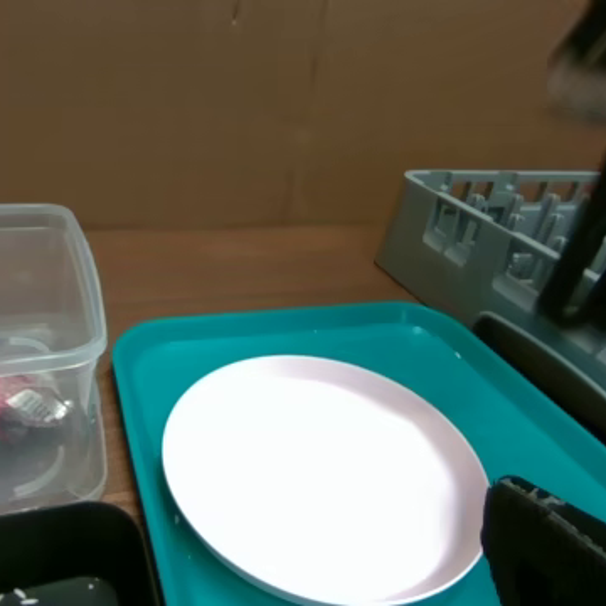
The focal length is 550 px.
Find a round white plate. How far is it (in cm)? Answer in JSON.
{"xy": [327, 477], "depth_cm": 32.0}
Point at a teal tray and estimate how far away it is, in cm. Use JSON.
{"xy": [404, 342], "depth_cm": 46.7}
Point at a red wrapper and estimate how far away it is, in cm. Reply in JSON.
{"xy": [5, 403], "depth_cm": 24.9}
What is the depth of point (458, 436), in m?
0.334
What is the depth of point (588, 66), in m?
0.230
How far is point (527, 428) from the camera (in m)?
0.387
